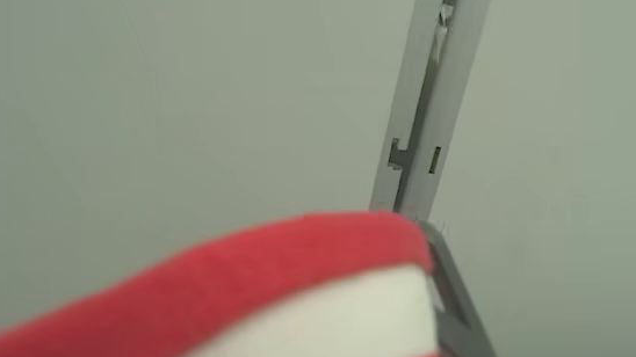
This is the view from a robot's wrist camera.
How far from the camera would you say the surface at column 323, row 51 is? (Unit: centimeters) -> 63.0 centimetres
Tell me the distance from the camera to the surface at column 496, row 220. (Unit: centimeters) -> 72.7 centimetres
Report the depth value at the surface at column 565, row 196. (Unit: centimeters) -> 73.0 centimetres
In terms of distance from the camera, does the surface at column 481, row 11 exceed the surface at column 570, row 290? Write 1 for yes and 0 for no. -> 0
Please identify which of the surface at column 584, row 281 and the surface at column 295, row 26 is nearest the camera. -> the surface at column 295, row 26
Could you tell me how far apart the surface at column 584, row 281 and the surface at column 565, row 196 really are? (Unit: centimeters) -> 14.1 centimetres
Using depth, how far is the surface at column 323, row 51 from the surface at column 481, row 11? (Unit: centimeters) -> 18.9 centimetres
